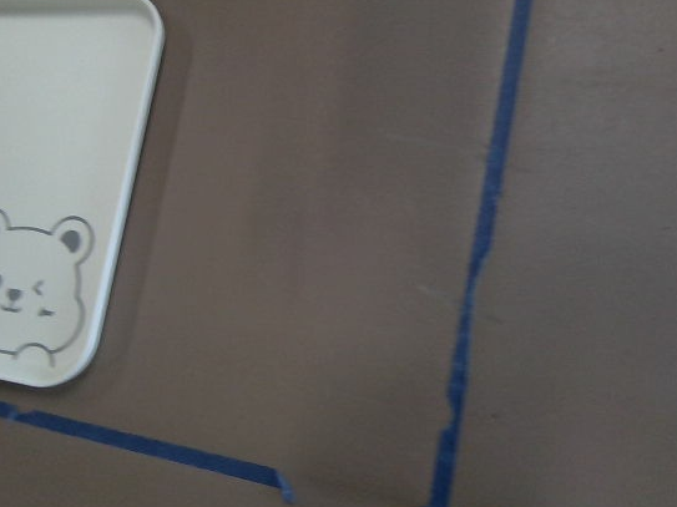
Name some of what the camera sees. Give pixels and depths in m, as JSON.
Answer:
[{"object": "cream rectangular bear tray", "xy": [31, 130], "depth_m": 0.400}]

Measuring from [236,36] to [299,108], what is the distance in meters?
0.072

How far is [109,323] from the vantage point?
35.6cm

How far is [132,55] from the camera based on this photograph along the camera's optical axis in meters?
0.394

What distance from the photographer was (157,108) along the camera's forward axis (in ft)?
1.253

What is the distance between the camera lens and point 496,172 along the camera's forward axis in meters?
0.329

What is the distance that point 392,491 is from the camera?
12.06 inches

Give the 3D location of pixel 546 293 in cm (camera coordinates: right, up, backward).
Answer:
(11.1, -2.1, -31.1)

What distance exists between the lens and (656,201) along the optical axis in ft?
1.018

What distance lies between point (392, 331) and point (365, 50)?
0.175 metres

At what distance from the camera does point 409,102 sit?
349mm

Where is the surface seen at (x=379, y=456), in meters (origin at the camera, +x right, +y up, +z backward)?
(0.022, -0.110, -0.311)

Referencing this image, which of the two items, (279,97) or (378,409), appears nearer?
(378,409)

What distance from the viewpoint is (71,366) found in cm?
35.5

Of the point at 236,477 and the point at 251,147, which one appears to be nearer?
the point at 236,477

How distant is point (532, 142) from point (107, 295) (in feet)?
0.892

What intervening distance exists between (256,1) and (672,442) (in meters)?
0.355
